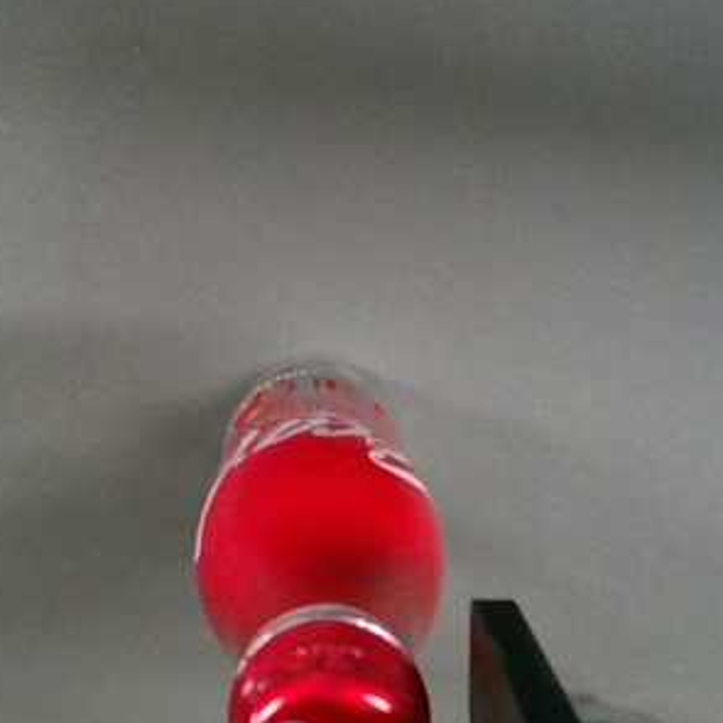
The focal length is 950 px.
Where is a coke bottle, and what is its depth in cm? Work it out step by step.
Position in the image: (319, 535)
Edges: (207, 613), (435, 613)
Apparent size = 435 - 207 = 228 px
True size ≈ 4.2 cm
Depth = focal length × true size / apparent size = 950 × 4.2 / 228 = 17.5 cm
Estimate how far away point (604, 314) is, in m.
0.295
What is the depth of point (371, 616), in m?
0.140
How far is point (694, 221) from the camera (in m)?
0.292
